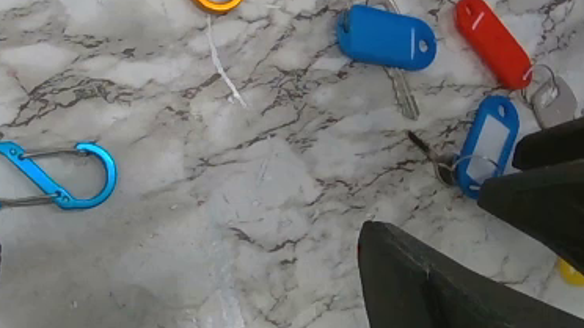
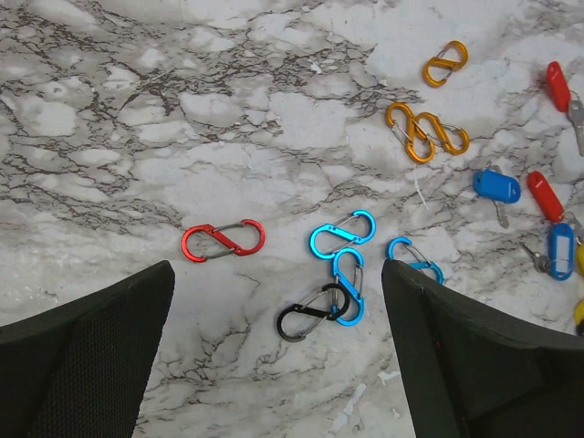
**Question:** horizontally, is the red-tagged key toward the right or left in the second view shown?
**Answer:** Right

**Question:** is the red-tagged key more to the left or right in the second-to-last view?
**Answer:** Right

